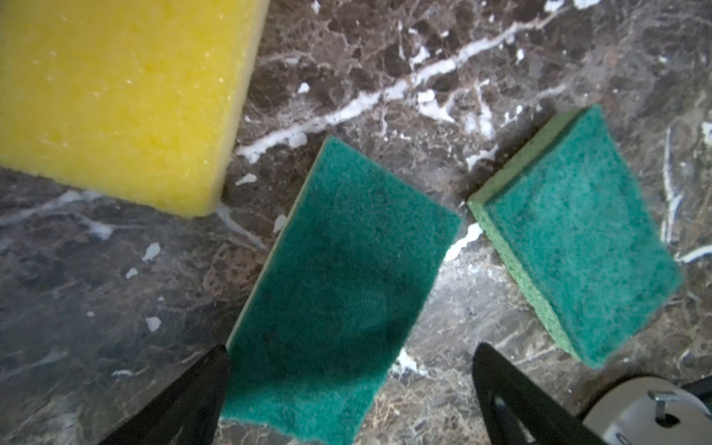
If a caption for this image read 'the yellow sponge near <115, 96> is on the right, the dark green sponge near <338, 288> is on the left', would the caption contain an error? yes
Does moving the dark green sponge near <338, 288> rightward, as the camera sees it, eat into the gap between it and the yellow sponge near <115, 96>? no
